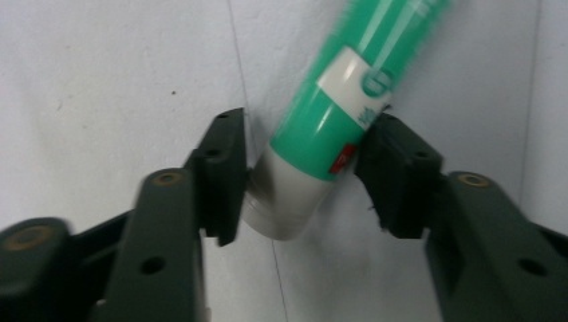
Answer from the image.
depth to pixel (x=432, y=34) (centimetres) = 9
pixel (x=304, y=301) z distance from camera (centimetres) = 13
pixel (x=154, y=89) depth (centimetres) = 11
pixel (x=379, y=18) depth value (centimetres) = 8
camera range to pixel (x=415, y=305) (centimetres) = 12
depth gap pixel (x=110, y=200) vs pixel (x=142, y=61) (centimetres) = 2
